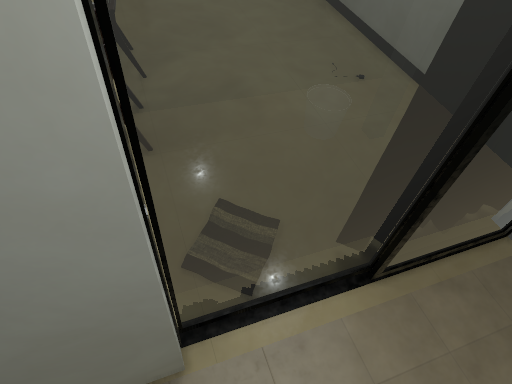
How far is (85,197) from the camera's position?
510 millimetres

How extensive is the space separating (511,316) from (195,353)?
1527 mm

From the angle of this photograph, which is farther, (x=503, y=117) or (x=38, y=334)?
(x=503, y=117)

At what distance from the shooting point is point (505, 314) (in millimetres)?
1689

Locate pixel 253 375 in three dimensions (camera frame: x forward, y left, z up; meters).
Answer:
(1.421, 0.010, -0.758)

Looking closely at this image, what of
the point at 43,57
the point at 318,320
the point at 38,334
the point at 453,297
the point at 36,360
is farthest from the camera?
the point at 453,297

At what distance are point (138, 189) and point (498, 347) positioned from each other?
1.780 metres

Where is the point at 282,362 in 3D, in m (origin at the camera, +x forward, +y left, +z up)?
(1.462, -0.113, -0.725)

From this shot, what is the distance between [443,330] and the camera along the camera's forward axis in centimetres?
161.1

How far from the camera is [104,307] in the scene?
2.566 ft

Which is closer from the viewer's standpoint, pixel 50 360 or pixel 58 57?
pixel 58 57

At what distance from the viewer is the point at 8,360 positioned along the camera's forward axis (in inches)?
32.02

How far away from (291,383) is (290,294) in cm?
36.5

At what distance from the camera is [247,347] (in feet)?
4.884

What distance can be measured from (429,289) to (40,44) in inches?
74.30

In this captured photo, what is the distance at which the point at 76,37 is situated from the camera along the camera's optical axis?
34.5 cm

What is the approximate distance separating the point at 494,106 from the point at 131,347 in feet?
4.079

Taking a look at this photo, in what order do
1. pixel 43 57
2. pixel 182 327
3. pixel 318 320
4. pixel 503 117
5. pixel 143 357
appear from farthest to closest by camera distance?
pixel 318 320 → pixel 182 327 → pixel 143 357 → pixel 503 117 → pixel 43 57

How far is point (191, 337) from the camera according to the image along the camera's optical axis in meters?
1.490

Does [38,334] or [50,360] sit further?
[50,360]

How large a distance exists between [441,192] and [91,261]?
1.123 meters

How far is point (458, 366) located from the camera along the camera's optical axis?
1.513 meters

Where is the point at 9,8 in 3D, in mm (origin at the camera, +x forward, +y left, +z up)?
(308, 221, 164)
